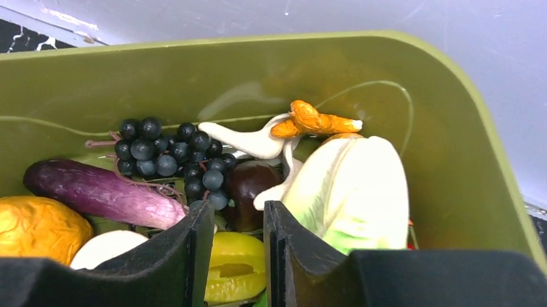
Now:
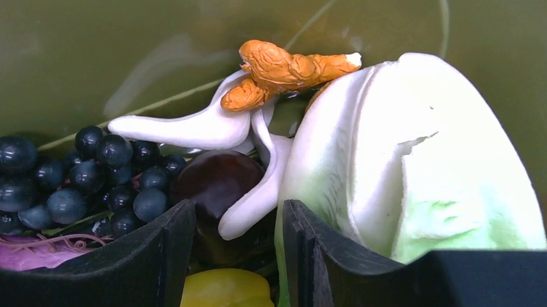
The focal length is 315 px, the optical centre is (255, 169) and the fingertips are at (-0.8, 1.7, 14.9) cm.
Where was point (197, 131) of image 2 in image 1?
[250, 143]
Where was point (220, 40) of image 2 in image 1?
[279, 92]
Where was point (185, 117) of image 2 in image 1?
[246, 133]
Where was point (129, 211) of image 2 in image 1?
[198, 180]
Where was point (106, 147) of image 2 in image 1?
[197, 137]
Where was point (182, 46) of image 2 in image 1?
[254, 89]
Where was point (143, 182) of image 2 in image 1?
[209, 165]
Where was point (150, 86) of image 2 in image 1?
[228, 108]
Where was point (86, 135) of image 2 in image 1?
[185, 127]
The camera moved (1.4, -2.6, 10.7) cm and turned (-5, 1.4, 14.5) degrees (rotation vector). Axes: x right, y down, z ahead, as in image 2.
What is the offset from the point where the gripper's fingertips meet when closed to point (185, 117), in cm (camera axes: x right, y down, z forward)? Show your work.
In image 1: (246, 133)
Lens distortion: small
Without the rotation = (246, 133) rotated by (5, -1.4, -14.5) degrees = (226, 109)
Disparity in x = 226 - 185 = 41 px
Pixels from centre = 226 - 255 = -29 px
Depth = (focal length * move right - pixels from centre * move ahead) / disparity = (315 * 1.4 - (-29) * 10.7) / 41 = (441 - (-310.3)) / 41 = 751.3 / 41 = 18.3 cm
Right of the camera = (x - centre x) * depth / focal length = (185 - 255) * 18.3 / 315 = -4.1 cm
Down from the camera = (y - centre y) * depth / focal length = (117 - 169) * 18.3 / 315 = -3.0 cm
Offset = (right, down, depth) - fingertips = (-4.1, -3.0, 18.3) - (-0.8, 1.7, 14.9) = (-3.3, -4.7, 3.4) cm
Between the fingers? no
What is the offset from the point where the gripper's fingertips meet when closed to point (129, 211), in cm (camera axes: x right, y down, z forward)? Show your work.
In image 1: (198, 180)
Lens distortion: small
Without the rotation = (198, 180) rotated by (5, -1.4, -14.5) degrees = (191, 168)
Disparity in x = 191 - 129 = 62 px
Pixels from centre = 191 - 255 = -64 px
Depth = (focal length * move right - pixels from centre * move ahead) / disparity = (315 * 1.4 - (-64) * 10.7) / 62 = (441 - (-684.8)) / 62 = 1125.8 / 62 = 18.2 cm
Right of the camera = (x - centre x) * depth / focal length = (129 - 255) * 18.2 / 315 = -7.3 cm
Down from the camera = (y - centre y) * depth / focal length = (211 - 169) * 18.2 / 315 = 2.4 cm
Offset = (right, down, depth) - fingertips = (-7.3, 2.4, 18.2) - (-0.8, 1.7, 14.9) = (-6.5, 0.7, 3.3) cm
Between the fingers? no
